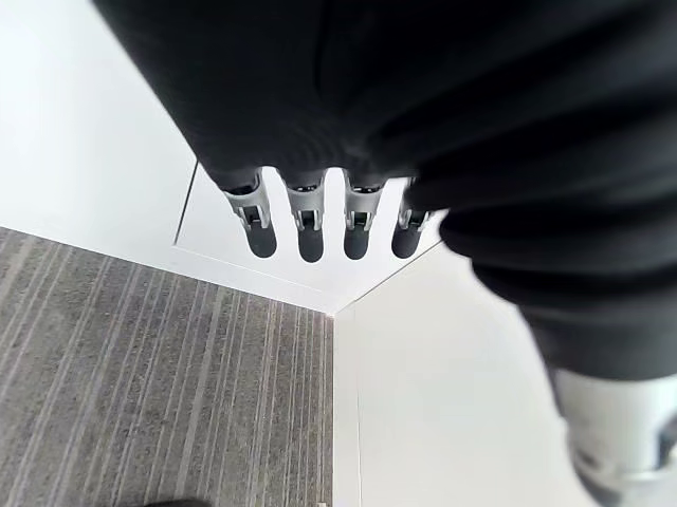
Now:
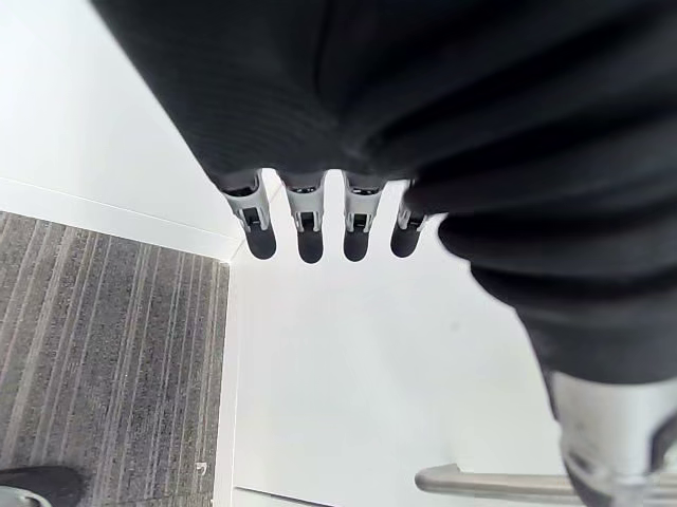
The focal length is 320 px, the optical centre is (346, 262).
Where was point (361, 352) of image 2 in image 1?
[515, 421]
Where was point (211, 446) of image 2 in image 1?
[328, 487]
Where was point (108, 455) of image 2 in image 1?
[253, 491]
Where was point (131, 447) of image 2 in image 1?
[269, 484]
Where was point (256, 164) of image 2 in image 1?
on the gripper
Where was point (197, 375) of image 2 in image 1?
[314, 419]
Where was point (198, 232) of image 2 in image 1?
[317, 291]
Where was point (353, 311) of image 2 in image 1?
[502, 384]
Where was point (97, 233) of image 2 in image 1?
[239, 291]
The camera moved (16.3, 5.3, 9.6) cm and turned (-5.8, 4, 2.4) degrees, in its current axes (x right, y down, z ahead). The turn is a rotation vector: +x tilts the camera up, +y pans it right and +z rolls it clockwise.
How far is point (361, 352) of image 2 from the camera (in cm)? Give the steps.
Same point in image 1: (515, 421)
Lens distortion: small
Corrected for the turn = (515, 421) rotated by (5.8, -4, -2.4) degrees = (486, 372)
Parallax in x = 486 − 361 = 125 px
Pixels from centre = 486 − 346 = 140 px
Depth = (focal length × move right − pixels from centre × move ahead) / parallax = (320 × 16.3 − 140 × 9.6) / 125 = (5216 − 1344) / 125 = 3872 / 125 = 31.0 cm
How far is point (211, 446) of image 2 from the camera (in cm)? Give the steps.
Same point in image 1: (328, 487)
Lens distortion: small
Corrected for the turn = (328, 487) rotated by (5.8, -4, -2.4) degrees = (316, 444)
Parallax in x = 316 − 211 = 105 px
Pixels from centre = 316 − 346 = -30 px
Depth = (focal length × move right − pixels from centre × move ahead) / parallax = (320 × 16.3 − (-30) × 9.6) / 105 = (5216 − (-288)) / 105 = 5504 / 105 = 52.4 cm
